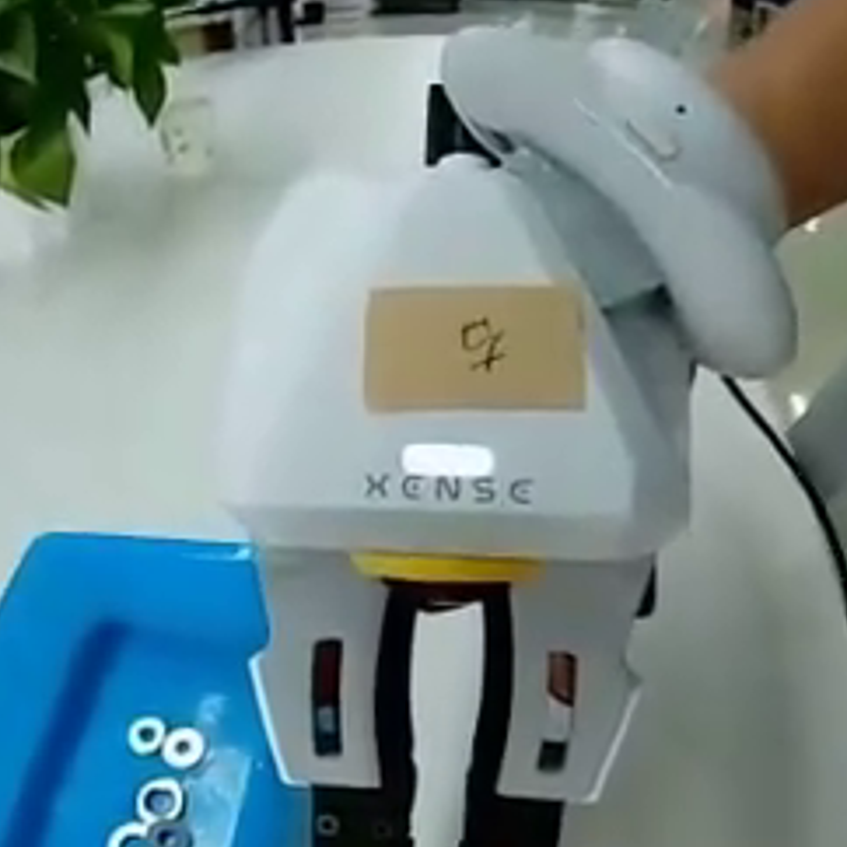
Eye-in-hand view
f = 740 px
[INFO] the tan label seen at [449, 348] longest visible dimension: 2.5 cm
